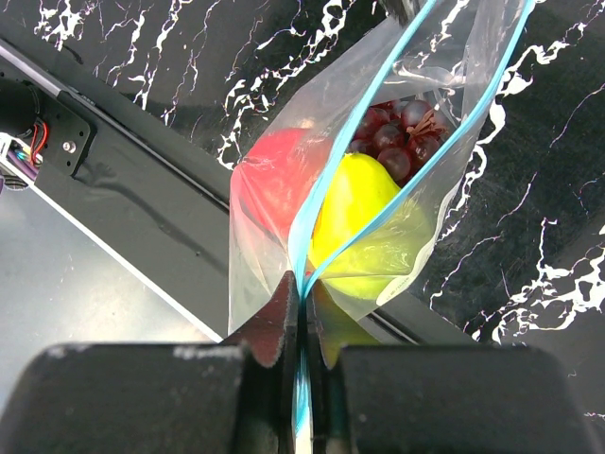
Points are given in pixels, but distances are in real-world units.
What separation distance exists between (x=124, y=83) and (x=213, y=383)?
467 mm

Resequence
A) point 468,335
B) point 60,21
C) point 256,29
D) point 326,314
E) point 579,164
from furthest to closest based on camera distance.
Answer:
point 60,21, point 256,29, point 468,335, point 579,164, point 326,314

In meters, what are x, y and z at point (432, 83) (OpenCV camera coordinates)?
(0.111, -0.129, 0.323)

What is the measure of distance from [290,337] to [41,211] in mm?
508

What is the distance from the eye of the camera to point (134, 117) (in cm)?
41.5

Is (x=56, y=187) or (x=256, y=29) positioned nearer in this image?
(x=256, y=29)

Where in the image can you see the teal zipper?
(301, 250)

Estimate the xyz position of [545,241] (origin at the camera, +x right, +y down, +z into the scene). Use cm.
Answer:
(20.4, 0.9, 31.2)

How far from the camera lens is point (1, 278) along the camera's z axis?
0.495 meters

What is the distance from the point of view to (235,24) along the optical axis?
370 millimetres

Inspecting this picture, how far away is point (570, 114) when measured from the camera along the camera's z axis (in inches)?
11.73

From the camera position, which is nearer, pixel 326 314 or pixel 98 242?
pixel 326 314

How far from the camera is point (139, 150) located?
1.365 ft

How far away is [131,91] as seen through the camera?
413 mm

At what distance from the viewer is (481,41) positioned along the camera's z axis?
12.18 inches

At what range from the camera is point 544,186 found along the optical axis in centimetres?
30.8

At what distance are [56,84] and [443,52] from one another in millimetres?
437

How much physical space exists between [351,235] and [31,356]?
0.514 m
